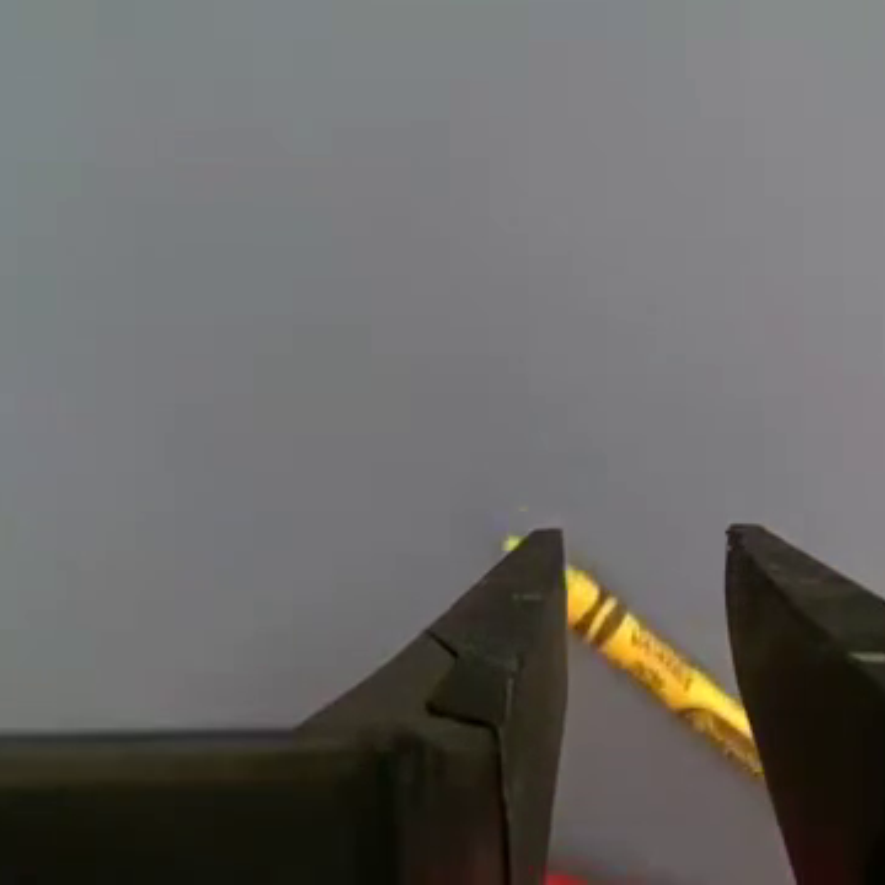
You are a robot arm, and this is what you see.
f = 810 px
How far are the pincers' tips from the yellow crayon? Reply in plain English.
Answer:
The gap is 4.2 centimetres.
